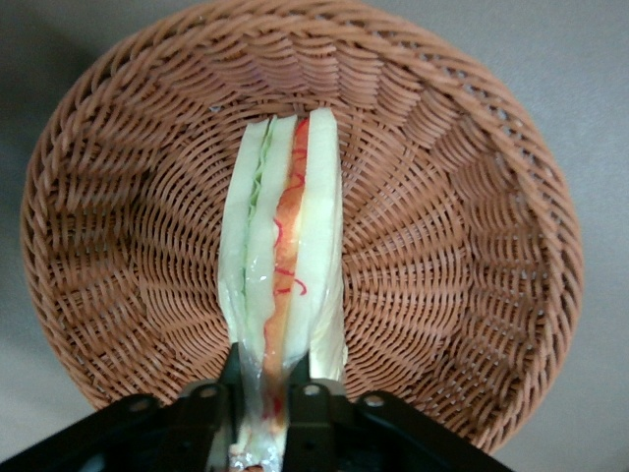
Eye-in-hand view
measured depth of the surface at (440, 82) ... 153 millimeters.
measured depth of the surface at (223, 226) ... 164 millimeters.
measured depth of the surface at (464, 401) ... 227 millimeters.
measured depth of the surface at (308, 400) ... 114 millimeters.
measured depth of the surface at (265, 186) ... 166 millimeters.
